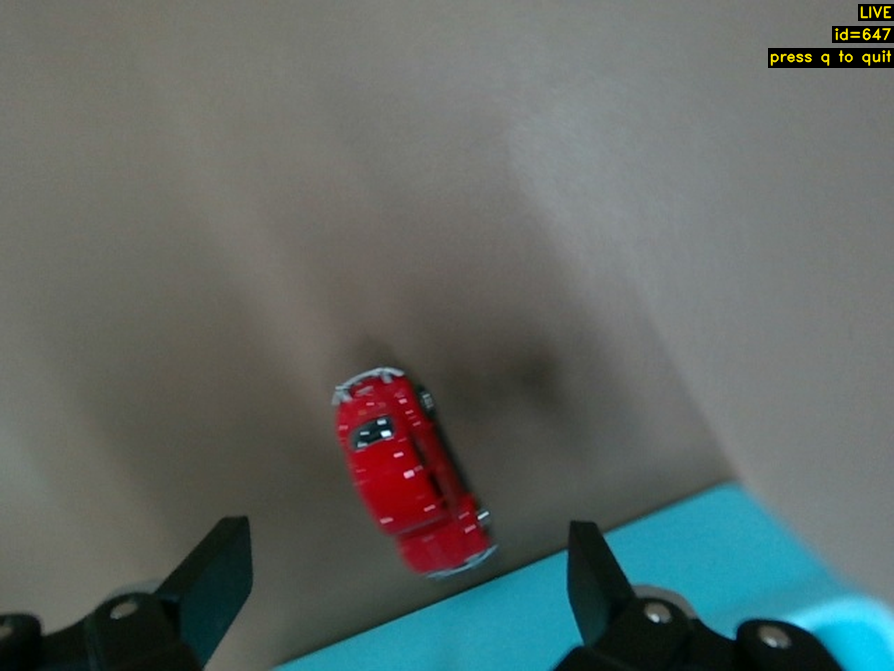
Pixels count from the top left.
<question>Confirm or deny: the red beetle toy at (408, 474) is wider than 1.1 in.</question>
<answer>Yes</answer>
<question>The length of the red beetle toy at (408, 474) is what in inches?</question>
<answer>4.3</answer>
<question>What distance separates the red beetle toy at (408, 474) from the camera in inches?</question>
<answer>9.6</answer>
